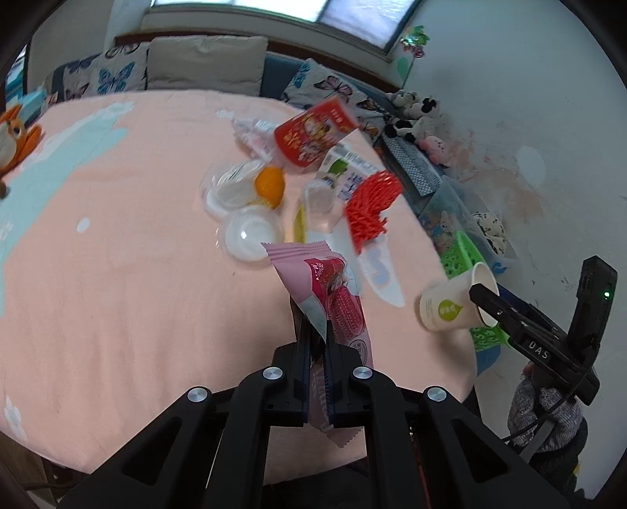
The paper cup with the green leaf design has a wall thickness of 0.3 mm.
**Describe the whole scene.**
A black gripper holds a pink packet over a round table with a pale pink cover, where a red patterned cup, a paper cup, clear plastic containers and a bundle of red strands are grouped together. Behind the table are cushions, some with butterfly patterns, below a window. On the right, a second black gripper device is by the paper cup, with plush toys and plastic bins nearby.

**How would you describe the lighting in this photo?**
Daylight from a window, with dim edges

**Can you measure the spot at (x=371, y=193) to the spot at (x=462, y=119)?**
126.3 cm

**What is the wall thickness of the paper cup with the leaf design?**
The paper cup's wall is 0.3 mm thick.

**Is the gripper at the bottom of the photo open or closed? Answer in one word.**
Closed

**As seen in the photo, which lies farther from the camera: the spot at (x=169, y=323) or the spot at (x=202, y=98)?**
the spot at (x=202, y=98)

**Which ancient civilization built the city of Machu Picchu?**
The Inca

